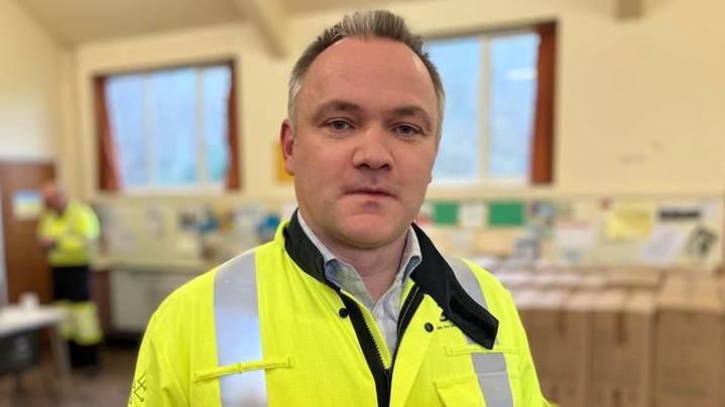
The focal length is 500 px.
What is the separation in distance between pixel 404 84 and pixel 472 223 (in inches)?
123

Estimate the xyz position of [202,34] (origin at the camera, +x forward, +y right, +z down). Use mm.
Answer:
(4570, -1477, -1556)

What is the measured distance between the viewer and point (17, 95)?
15.1 feet

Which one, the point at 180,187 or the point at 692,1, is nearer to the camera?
the point at 692,1

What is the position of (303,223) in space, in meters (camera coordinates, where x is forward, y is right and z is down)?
(0.84, -0.10, 0.03)

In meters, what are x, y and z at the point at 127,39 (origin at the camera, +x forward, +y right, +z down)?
(4.87, -2.31, -1.61)

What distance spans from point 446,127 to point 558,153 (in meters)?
0.92

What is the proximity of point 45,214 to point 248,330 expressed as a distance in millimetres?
4440

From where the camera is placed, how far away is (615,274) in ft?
8.97

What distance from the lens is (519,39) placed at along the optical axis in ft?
12.4

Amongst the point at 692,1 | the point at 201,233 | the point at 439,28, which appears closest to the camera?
the point at 692,1

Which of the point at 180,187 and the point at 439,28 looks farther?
the point at 180,187

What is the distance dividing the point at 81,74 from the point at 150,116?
0.87m

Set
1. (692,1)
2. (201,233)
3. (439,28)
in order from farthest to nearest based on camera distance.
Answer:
(201,233) > (439,28) > (692,1)

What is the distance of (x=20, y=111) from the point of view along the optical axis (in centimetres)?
464

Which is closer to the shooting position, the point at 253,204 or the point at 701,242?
the point at 701,242

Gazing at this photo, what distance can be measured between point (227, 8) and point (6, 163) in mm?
2450

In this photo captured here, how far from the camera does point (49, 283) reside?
4.91m

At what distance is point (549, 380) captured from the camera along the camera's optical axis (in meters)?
1.98

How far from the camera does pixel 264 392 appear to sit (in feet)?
2.39

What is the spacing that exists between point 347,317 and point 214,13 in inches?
168

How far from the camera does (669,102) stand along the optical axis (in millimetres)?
3232

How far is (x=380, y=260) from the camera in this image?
0.83 meters
